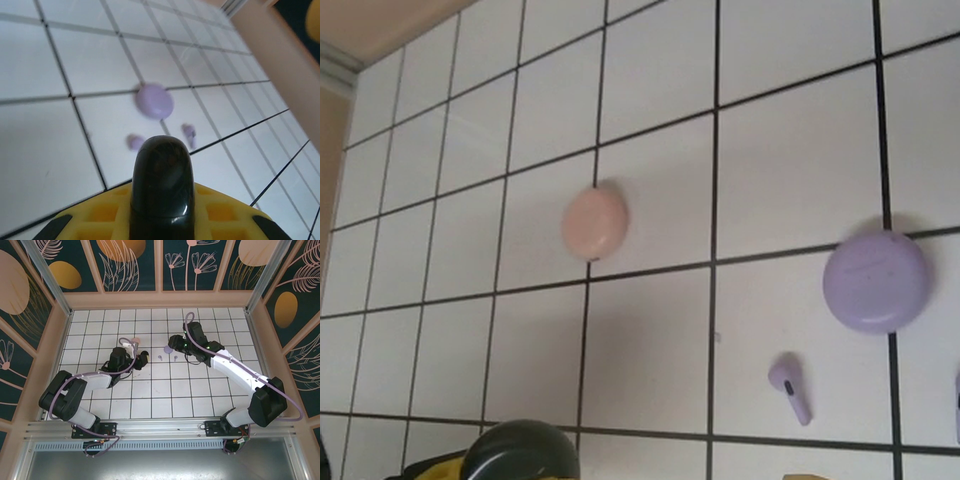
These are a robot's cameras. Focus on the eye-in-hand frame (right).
<question>Quick one: the lilac disc at [877, 281] or the pink disc at [594, 222], which is farther out from the camera?</question>
<answer>The pink disc sits farther back.</answer>
<question>How wide is the lilac disc at [877, 281] from the gripper's point of view? Give it in millimeters. Roughly is fine.</question>
<answer>49 mm or so.</answer>
